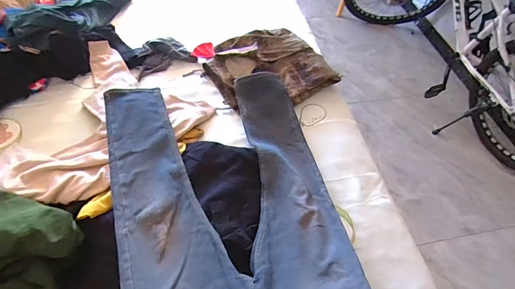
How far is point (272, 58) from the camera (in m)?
1.16
